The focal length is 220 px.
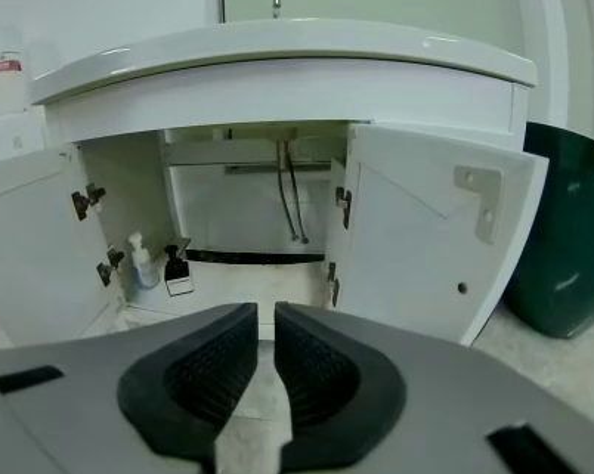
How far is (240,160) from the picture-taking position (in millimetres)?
746

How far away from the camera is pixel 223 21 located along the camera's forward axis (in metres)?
0.627

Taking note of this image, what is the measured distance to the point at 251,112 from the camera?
27.9cm

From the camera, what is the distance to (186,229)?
2.983 ft

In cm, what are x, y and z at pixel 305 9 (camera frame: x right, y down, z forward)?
(6.9, -89.6, 62.2)

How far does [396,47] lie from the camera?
23.2 cm

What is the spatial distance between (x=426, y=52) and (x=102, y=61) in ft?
1.594

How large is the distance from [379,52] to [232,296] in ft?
2.046

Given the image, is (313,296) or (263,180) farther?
(263,180)

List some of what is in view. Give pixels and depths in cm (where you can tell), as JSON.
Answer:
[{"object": "dark green bin", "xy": [585, 228]}, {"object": "drain pipes", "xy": [293, 188], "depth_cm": 78.9}, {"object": "sink cabinet", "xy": [275, 64], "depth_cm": 24.6}]

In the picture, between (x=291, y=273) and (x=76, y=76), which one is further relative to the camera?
(x=291, y=273)

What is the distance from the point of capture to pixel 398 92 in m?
0.273

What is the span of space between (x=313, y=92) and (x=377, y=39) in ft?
0.384

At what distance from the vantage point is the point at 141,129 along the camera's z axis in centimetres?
27.8

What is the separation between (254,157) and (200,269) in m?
0.426

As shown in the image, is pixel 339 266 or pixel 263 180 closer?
pixel 339 266

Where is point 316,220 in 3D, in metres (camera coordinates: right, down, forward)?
(0.077, -0.061, 0.859)

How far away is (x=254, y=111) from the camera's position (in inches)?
10.98
